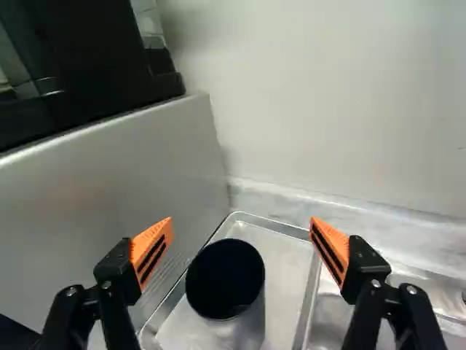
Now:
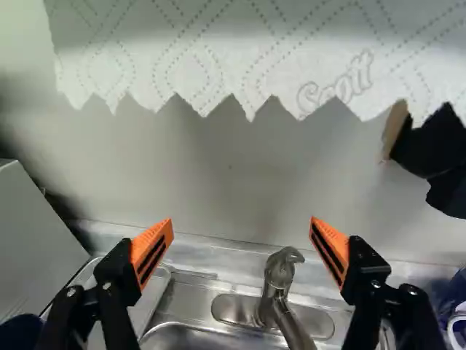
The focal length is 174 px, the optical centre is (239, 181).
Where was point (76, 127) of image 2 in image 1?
[262, 59]
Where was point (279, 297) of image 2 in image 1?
out of view
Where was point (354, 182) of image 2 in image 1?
out of view
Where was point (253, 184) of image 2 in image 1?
out of view
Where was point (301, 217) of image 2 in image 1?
out of view
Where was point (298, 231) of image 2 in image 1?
out of view
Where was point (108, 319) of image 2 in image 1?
on the gripper
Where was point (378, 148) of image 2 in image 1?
out of view
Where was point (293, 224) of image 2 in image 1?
out of view
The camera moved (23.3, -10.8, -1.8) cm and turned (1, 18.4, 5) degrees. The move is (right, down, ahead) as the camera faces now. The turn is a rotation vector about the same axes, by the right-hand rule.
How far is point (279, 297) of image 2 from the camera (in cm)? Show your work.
In image 1: out of view, so can't triangulate
Depth by eye ≈ 28.6 cm
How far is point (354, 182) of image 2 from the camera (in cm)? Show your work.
In image 1: out of view, so can't triangulate
Depth by eye ≈ 29.4 cm
